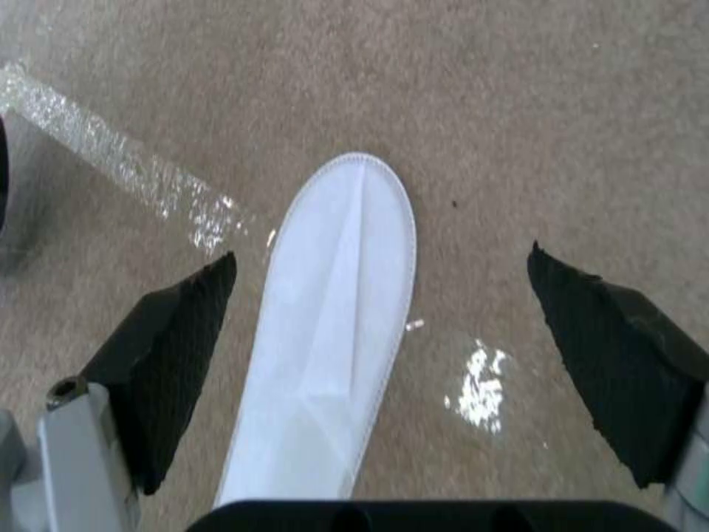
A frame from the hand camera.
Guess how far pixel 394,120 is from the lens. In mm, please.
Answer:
273mm.
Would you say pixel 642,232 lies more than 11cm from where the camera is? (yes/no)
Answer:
Yes.
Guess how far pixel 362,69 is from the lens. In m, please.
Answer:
0.296m.
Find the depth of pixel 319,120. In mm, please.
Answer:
299mm.
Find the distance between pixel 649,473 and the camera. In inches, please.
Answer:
3.1in.
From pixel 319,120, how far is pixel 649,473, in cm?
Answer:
27.1cm.
